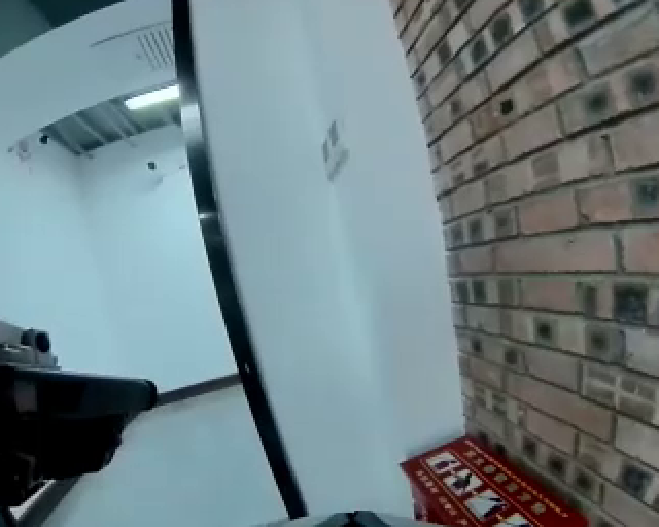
- Give me the range from the camera to point (495,353). [m] Tell me briefly.
- It's 0.56 m away.
- What's the distance to point (522,369) from the camera position, in m? Tell me briefly.
- About 0.48 m.
- I need to know which of point (112,272) and point (200,406) is farther from the camera. Tell me briefly.
- I think point (112,272).
- Tell me how far it is between point (309,272) and point (522,369). [m] Tell me briefly.
- They're about 0.56 m apart.
- Compute the depth of point (79,237) in camera coordinates. [m] Tell me briefly.
- Somewhere near 3.33 m.
- Where along the depth axis is point (143,155), counting from the camera, in m? Tell me briefly.
- It's roughly 3.78 m from the lens.
- Looking at this photo, what's the depth of point (309,272), in m? Tell me briefly.
- About 0.84 m.
- What is the true 3D distance from point (200,406) to point (79,237), in m? Tell me briefly.
- Around 2.47 m, point to point.
